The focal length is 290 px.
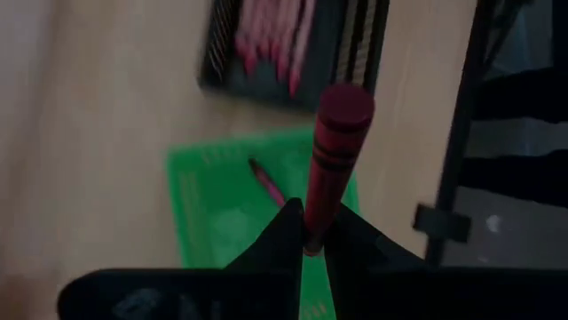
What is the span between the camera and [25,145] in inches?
7.68

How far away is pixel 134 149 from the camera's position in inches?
8.28

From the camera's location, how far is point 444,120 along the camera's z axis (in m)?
0.27

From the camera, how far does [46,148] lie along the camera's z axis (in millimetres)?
198

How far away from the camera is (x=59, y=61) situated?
0.20 meters

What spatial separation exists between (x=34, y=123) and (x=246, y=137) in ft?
0.48

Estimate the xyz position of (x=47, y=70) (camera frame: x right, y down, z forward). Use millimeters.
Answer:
(-165, -63, 196)

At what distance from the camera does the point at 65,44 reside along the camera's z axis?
7.79 inches

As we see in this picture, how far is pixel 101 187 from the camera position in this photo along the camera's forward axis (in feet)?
0.68

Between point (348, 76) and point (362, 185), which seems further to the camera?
point (362, 185)

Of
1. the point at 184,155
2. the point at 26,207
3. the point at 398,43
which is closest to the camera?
the point at 184,155

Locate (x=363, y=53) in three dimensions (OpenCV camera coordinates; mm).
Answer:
(55, -77, 203)

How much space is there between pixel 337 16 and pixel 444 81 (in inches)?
4.63

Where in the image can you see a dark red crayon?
(330, 151)

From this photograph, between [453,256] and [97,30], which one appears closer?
[97,30]

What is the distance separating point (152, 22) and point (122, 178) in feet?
0.38

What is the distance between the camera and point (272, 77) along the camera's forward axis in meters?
0.23

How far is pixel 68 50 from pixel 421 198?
0.31m
